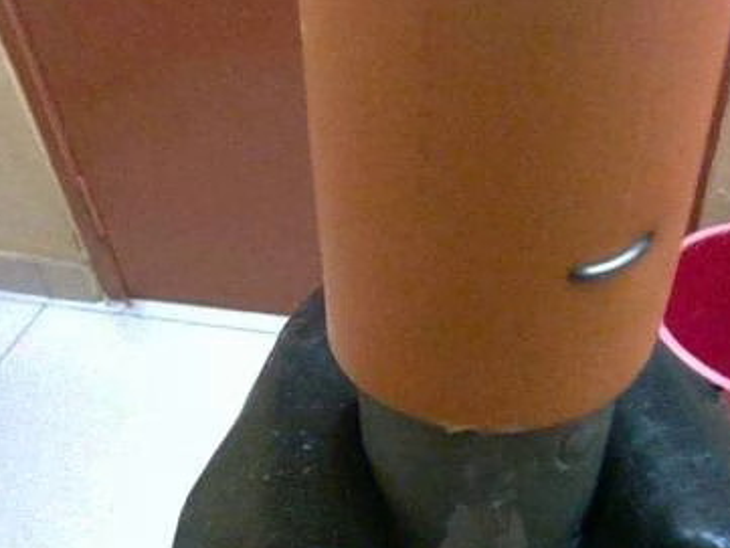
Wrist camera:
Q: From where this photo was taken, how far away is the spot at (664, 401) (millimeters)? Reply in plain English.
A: Relative to the camera, the spot at (664, 401) sits at a depth of 67 mm.
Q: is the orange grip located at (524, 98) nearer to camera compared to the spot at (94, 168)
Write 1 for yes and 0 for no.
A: 1
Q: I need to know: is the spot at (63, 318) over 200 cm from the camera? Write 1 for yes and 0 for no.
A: 0
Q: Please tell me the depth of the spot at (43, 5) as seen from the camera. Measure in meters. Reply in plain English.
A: Relative to the camera, the spot at (43, 5) sits at a depth of 0.978 m.
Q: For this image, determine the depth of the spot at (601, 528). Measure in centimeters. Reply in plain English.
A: The spot at (601, 528) has a depth from the camera of 6.6 cm.
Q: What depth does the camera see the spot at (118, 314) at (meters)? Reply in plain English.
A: The distance from the camera to the spot at (118, 314) is 1.250 m.
